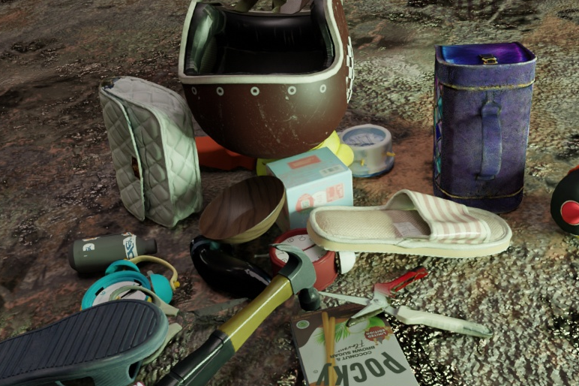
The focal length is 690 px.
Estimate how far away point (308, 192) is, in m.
0.884
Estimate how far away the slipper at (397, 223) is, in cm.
86.0
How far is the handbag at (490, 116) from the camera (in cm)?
93.8
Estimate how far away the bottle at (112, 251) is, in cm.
90.1
